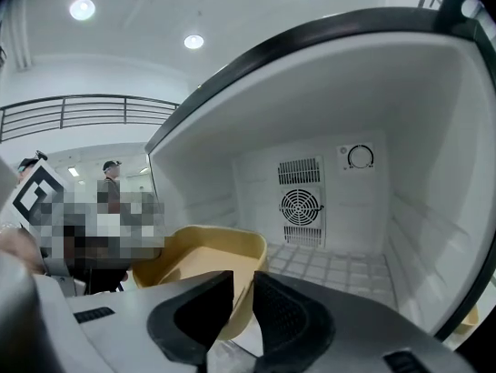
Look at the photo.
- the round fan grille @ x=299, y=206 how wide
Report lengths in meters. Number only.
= 0.080
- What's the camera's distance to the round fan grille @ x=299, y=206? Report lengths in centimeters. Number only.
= 27.1
